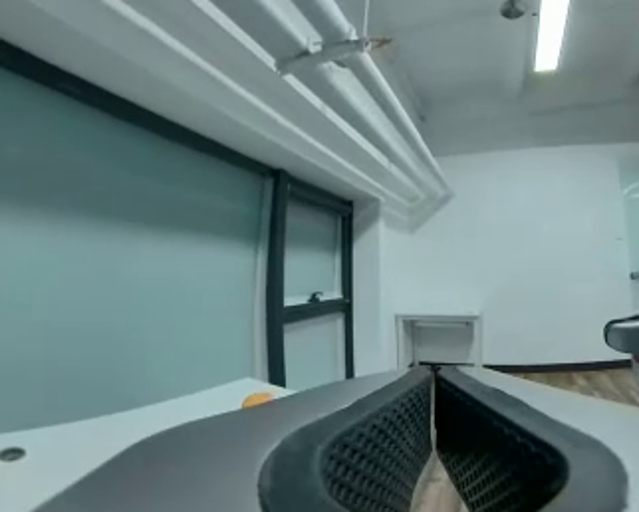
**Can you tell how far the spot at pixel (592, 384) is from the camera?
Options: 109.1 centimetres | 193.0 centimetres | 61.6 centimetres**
193.0 centimetres

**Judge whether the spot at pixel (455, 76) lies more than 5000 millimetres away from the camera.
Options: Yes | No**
No

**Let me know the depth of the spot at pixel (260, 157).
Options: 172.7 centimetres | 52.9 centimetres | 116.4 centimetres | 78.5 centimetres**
172.7 centimetres

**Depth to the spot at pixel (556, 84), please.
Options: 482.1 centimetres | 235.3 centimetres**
235.3 centimetres

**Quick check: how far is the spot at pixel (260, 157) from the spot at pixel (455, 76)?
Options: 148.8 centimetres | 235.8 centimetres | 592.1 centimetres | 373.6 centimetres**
235.8 centimetres

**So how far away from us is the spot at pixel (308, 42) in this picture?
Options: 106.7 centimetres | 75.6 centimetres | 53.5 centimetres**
106.7 centimetres

